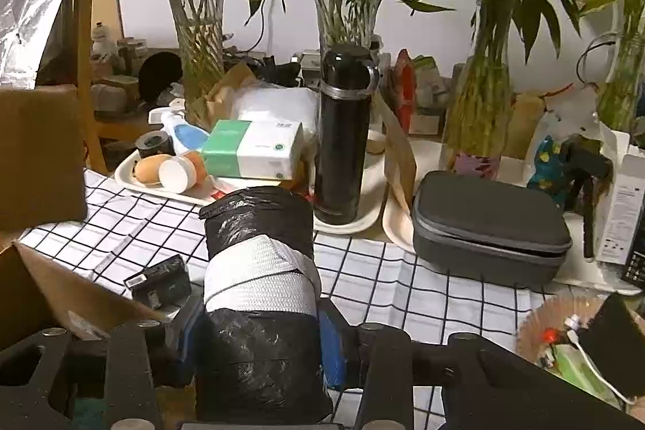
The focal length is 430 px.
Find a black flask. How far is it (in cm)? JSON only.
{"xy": [343, 134], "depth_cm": 51.1}
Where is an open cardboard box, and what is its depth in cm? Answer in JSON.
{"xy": [4, 311], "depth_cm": 32.2}
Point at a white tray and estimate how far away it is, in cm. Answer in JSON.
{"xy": [146, 188], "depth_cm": 66.5}
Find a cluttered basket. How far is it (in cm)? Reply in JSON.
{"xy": [592, 345], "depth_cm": 35.1}
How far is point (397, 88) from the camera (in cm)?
91.4
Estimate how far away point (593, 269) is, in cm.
47.4
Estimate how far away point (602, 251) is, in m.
0.455
